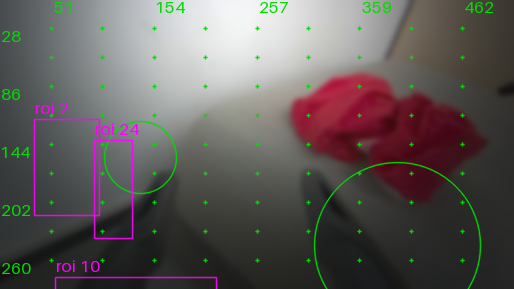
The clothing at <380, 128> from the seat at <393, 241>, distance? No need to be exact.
15cm.
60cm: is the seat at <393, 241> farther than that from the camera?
Nope.
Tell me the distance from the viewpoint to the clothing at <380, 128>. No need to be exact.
44cm.
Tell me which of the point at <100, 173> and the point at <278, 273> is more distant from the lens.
The point at <100, 173>.
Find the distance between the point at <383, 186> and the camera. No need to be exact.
43cm.
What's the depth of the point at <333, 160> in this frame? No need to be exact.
46cm.
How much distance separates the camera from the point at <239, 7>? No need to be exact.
64cm.
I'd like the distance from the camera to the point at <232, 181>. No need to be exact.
49cm.
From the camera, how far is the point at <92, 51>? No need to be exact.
44cm.
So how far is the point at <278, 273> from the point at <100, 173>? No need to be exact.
37cm.
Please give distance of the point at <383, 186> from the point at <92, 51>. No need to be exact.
46cm.
